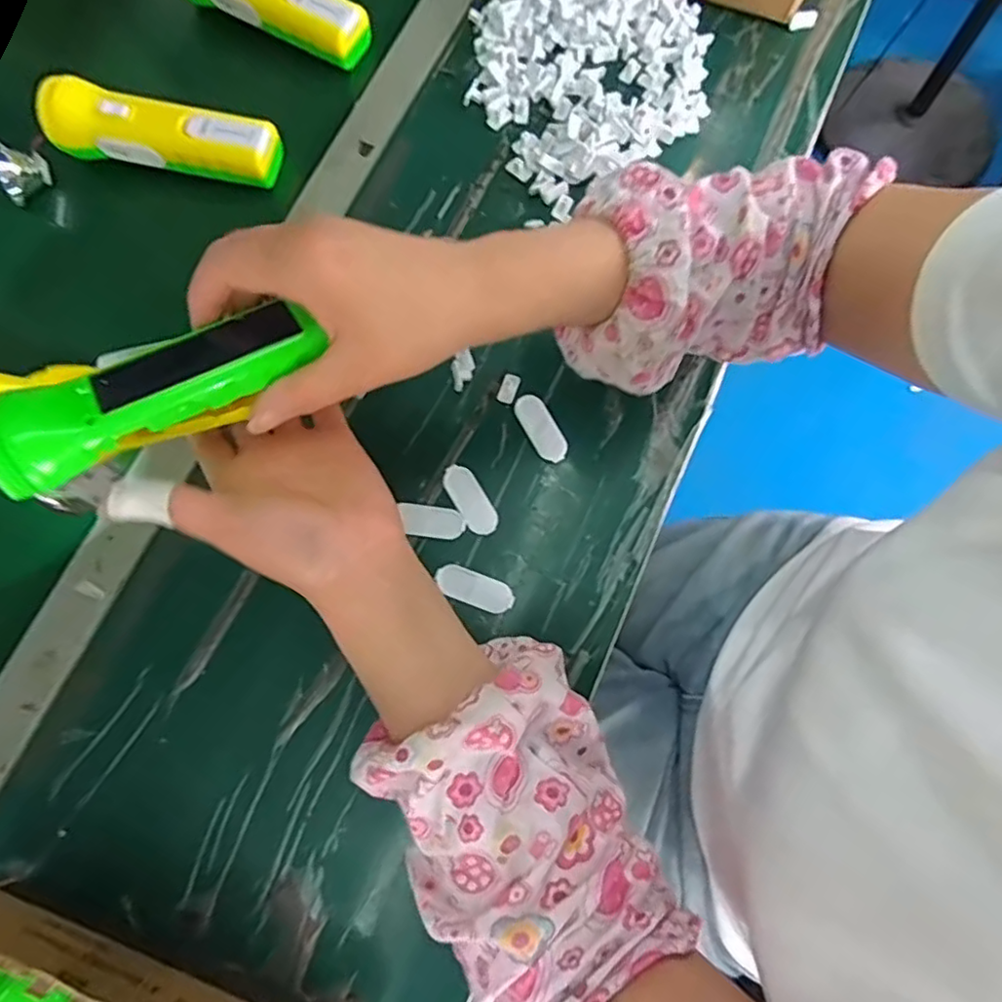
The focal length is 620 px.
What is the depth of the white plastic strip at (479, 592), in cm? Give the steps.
Edges: (434, 575), (513, 605)
Real size ≈ 5.3 cm
Apparent size = sqrt((513 - 434)^2 + (605 - 575)^2) = 85 px
Depth = focal length * real size / apparent size = 620 * 5.3 / 85 = 38.7 cm
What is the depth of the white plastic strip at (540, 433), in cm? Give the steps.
Edges: (521, 396), (561, 462)
Real size ≈ 5.2 cm
Apparent size = sqrt((561 - 521)^2 + (462 - 396)^2) = 77 px
Depth = focal length * real size / apparent size = 620 * 5.2 / 77 = 41.9 cm
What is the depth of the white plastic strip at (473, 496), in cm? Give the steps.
Edges: (449, 466), (490, 534)
Real size ≈ 5.2 cm
Apparent size = sqrt((490 - 449)^2 + (534 - 466)^2) = 79 px
Depth = focal length * real size / apparent size = 620 * 5.2 / 79 = 40.8 cm
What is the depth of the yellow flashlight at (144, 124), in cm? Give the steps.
Edges: (34, 105), (282, 163)
Real size ≈ 19.0 cm
Apparent size = sqrt((282 - 34)^2 + (163 - 105)^2) = 255 px
Depth = focal length * real size / apparent size = 620 * 19.0 / 255 = 46.2 cm
